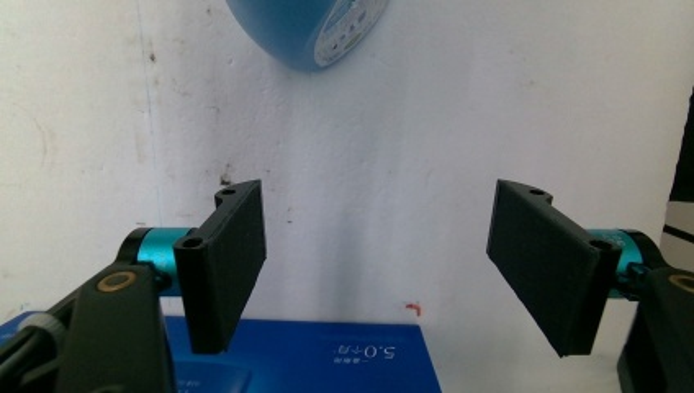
Going straight from pixel <459, 374> to the rounded blue bottle located at <316, 31> covers 21.9 cm.
Of the pair pixel <352, 67> and the rounded blue bottle located at <316, 31>, the one farther out is pixel <352, 67>.
The extra depth of pixel <601, 334> over pixel <238, 85> is 3.0 cm.
From the viewpoint of this photo, pixel <154, 108> is 19.5 cm away.
The camera is separated from pixel <459, 141> by 19.9 cm.
